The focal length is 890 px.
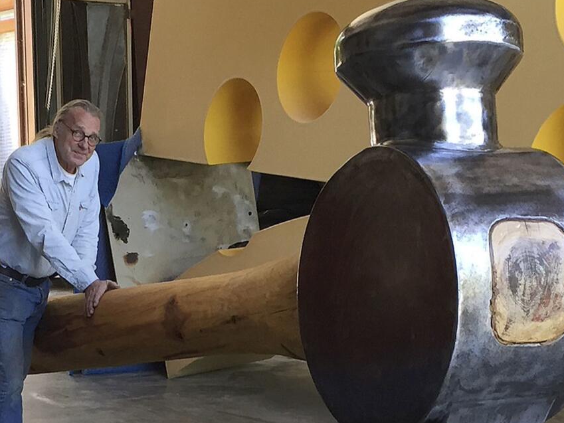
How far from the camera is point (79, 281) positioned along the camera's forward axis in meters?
2.82

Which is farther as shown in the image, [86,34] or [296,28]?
[86,34]

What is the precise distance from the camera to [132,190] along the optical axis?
179 inches

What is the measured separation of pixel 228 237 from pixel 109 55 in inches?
103

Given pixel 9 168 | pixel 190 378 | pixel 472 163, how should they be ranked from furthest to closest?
pixel 190 378
pixel 9 168
pixel 472 163

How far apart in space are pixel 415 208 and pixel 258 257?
9.08ft

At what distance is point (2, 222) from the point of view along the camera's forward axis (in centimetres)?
297

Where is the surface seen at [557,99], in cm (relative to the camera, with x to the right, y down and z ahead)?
(67, -27, 218)

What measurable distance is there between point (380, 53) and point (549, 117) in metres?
1.44

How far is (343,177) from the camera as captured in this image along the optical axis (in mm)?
914

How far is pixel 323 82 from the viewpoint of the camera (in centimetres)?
330

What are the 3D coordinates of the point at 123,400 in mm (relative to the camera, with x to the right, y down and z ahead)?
(-782, 933, 4357)

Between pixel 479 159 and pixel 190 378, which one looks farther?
pixel 190 378

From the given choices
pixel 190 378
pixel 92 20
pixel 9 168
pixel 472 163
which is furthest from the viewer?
pixel 92 20

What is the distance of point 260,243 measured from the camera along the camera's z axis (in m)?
3.55

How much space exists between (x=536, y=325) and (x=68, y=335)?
7.78 ft

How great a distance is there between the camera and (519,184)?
0.83 metres

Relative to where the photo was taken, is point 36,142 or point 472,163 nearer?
point 472,163

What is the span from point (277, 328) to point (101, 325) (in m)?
0.92

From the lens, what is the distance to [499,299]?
30.7 inches

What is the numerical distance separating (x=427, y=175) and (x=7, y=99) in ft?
38.7

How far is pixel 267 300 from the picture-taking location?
2.14m

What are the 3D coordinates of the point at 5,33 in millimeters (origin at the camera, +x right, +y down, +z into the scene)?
(-3722, -2399, 11874)
